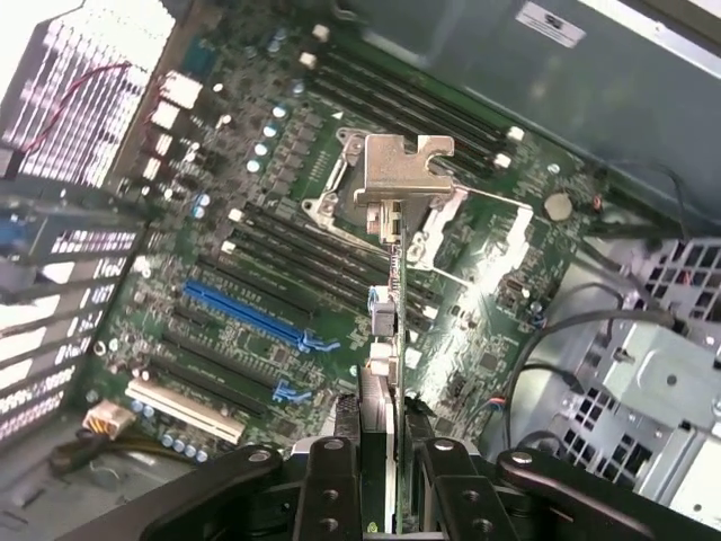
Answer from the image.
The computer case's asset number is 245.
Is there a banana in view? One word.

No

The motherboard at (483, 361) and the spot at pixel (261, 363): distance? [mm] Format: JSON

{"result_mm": 162}

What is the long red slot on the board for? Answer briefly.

The long slot is blue, not red; likely an expansion card

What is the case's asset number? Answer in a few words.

245

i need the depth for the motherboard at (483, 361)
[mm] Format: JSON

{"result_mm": 324}

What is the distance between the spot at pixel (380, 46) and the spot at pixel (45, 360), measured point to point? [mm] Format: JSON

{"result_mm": 295}

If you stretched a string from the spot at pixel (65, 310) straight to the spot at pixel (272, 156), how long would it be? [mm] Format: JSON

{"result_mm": 161}

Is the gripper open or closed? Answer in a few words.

Closed on a card

